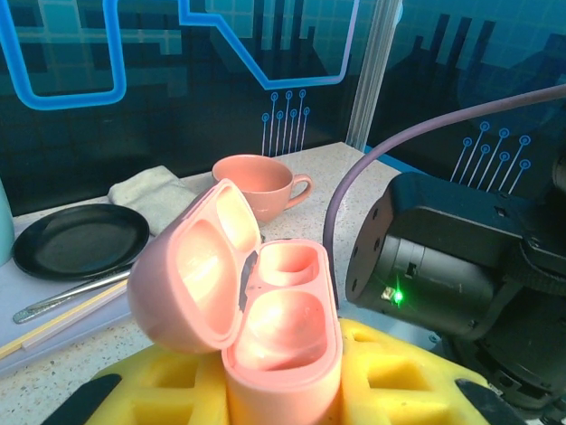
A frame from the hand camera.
Determine whether pixel (247, 33) is located at a distance greater than 20 centimeters from the camera. Yes.
Using depth, how far is pixel (368, 142) from the salmon-pink charging case located at (283, 351)? Roughly is fine. My estimate is 87 centimeters.
Tell me the distance from the camera to the salmon-pink charging case located at (283, 351). Roughly is fine. Roughly 6 centimeters from the viewpoint.
Please tell me the depth of pixel (316, 256) as seen from the camera. Roughly is fine. The depth is 10 centimeters.
What's the z-distance of pixel (485, 29) from the camera? Roughly is fine. Close to 62 centimeters.
